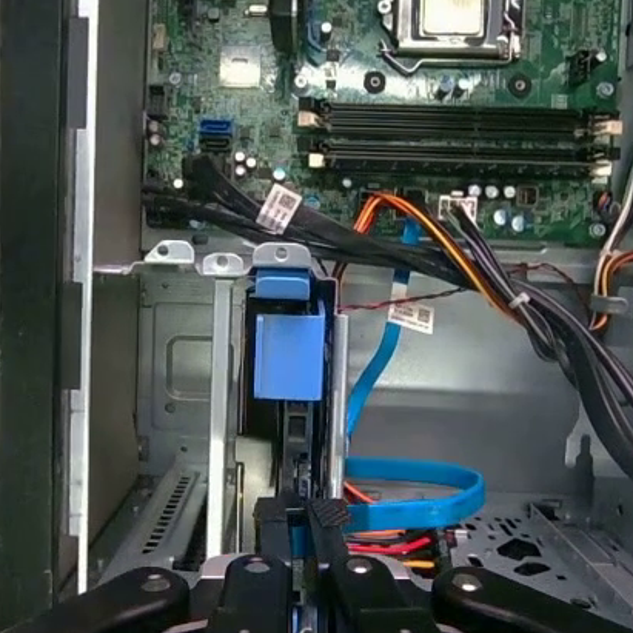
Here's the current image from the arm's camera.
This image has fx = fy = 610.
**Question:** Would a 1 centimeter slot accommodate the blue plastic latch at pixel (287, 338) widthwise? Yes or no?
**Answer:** No.

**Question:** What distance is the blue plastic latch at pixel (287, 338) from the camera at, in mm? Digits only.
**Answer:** 187

